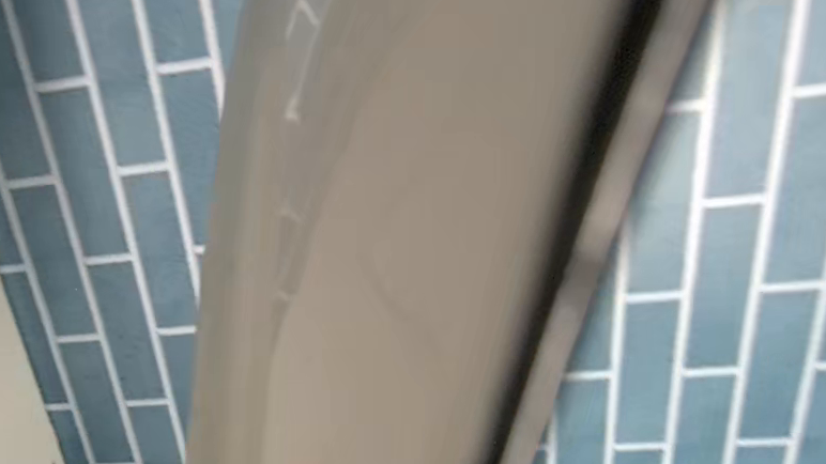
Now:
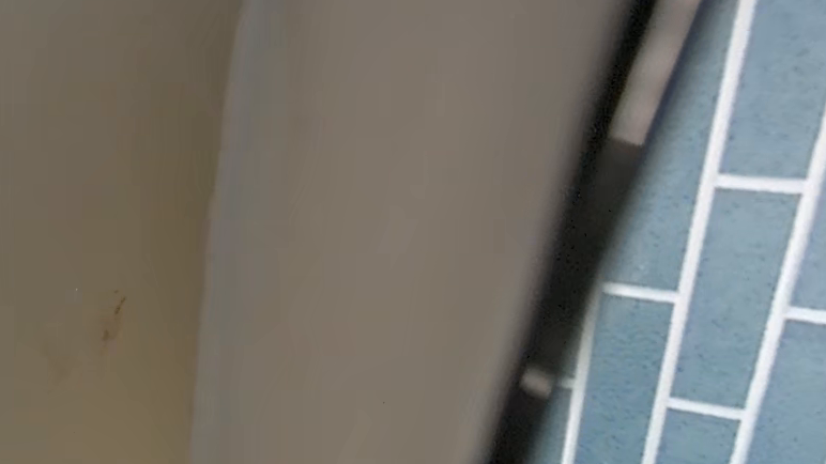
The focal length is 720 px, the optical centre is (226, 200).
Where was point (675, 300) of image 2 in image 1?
[212, 60]
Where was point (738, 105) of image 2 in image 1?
out of view
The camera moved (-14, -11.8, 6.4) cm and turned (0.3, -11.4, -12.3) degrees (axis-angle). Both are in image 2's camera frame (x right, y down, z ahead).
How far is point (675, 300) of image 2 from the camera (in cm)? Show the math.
In image 1: (212, 60)
Lens distortion: small, but non-square pixels can throw off triangulation
Depth by eye ≈ 37.7 cm
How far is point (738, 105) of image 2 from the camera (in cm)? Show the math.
In image 1: out of view, so can't triangulate
Depth by eye ≈ 33.3 cm
